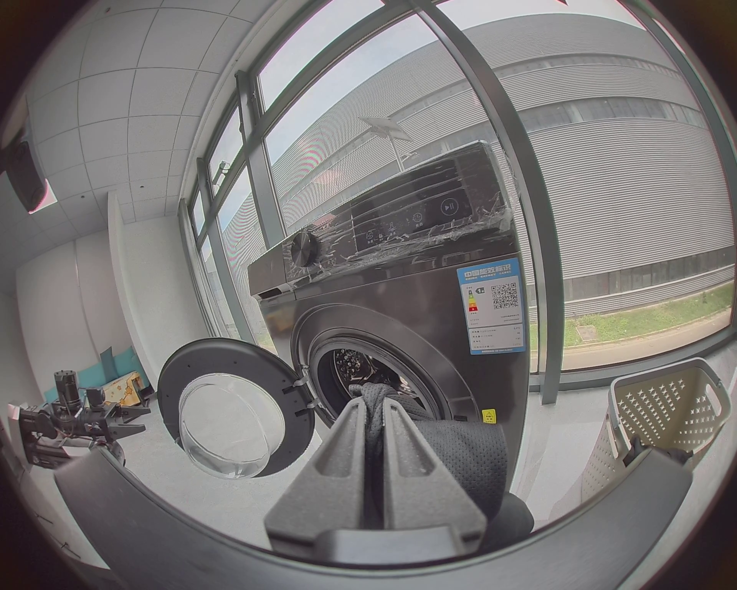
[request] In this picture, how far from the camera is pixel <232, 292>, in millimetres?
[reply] Somewhere near 2310 mm.
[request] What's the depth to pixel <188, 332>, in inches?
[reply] I'd estimate 102.2 in.
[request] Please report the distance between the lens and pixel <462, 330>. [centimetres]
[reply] Around 23.1 cm.
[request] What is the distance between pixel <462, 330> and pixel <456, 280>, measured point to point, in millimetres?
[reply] 65 mm
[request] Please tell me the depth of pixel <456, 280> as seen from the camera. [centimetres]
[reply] Around 21.7 cm.
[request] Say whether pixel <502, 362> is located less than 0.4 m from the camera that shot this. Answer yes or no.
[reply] Yes
